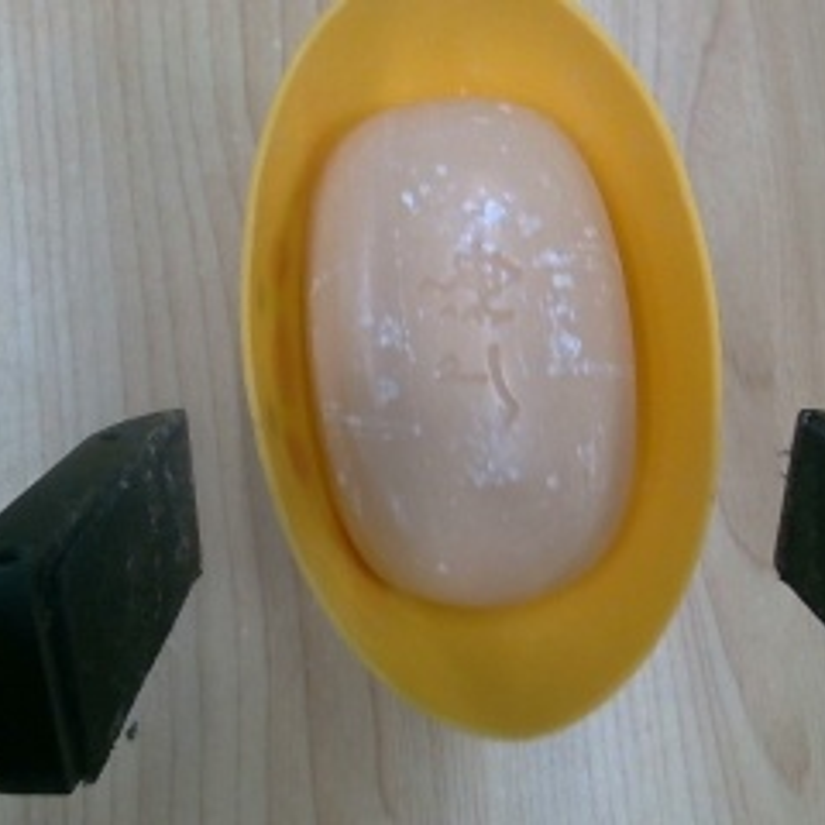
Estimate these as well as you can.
the soap estimated length: 8.8cm
the soap width, estimated: 5.4cm
